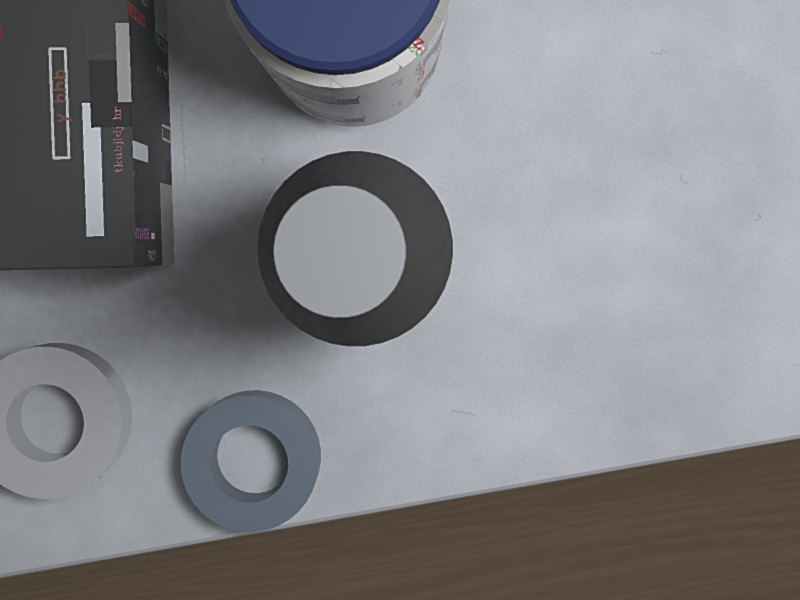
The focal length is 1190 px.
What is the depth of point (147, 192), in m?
0.45
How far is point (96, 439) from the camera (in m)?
0.49
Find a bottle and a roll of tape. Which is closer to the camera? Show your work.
Bottle: at (355, 248), depth ≈ 27.0 cm
Roll of tape: at (95, 405), depth ≈ 48.5 cm
Compare the depths: 27.0 < 48.5
Closer: bottle
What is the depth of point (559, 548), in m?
1.32
